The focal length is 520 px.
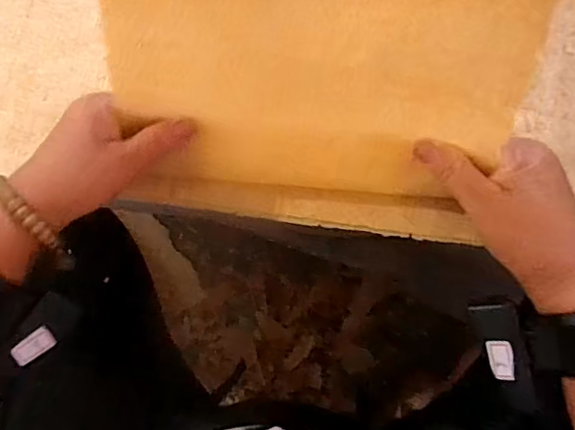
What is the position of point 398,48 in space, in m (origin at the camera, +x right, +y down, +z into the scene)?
(0.068, -0.103, 0.321)

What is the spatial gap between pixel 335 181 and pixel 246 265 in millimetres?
519

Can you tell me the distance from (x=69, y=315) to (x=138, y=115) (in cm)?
20.3

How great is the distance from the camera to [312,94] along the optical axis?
35.8cm

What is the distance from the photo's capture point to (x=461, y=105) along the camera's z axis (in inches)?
13.22

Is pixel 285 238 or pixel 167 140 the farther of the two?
pixel 285 238

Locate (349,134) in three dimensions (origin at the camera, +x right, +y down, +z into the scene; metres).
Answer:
(0.044, -0.058, 0.376)

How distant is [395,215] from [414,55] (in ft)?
0.45

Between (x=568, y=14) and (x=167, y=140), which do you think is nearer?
(x=167, y=140)

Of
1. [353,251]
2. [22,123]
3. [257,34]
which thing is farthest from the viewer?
[353,251]

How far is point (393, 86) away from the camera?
0.34 m

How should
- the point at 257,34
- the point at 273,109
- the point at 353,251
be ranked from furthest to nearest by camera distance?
1. the point at 353,251
2. the point at 273,109
3. the point at 257,34

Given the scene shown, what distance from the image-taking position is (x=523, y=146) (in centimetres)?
34.7

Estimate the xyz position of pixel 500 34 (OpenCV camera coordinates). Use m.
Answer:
(0.120, -0.103, 0.298)

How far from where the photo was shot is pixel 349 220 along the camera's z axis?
1.362 feet

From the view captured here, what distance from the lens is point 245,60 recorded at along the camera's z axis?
1.119ft

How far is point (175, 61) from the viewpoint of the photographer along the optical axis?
33.2 centimetres

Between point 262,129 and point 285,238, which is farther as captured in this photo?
point 285,238

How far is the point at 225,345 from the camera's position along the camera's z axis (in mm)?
858

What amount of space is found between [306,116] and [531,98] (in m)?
0.20

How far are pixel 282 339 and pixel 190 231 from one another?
23.7 centimetres

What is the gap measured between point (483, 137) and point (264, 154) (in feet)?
0.50

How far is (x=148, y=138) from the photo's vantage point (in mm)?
347
